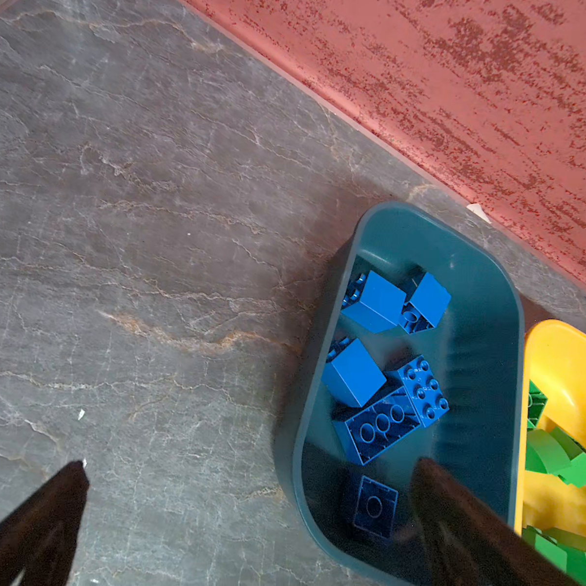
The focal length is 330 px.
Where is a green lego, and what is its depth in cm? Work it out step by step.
Position in the image: (546, 456)
Opposite edges: (547, 473), (549, 434)
Span in the image = sqrt((549 - 547)**2 + (473 - 434)**2) = 39 px
Real span ~ 3.4 cm
Distance from the camera = focal length * real span / span in the image = 330 * 3.4 / 39 = 28.8 cm
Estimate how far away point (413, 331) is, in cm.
30.7
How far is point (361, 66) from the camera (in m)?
0.355
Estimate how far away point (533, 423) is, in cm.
27.4
